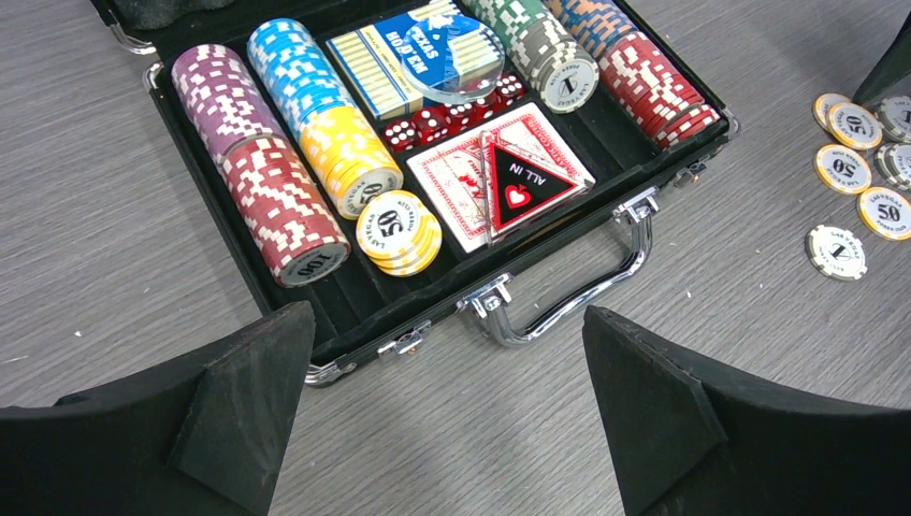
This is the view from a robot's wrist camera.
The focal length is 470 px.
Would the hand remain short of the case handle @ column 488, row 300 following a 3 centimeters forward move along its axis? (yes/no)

yes

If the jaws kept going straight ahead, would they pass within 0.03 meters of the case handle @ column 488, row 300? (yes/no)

no

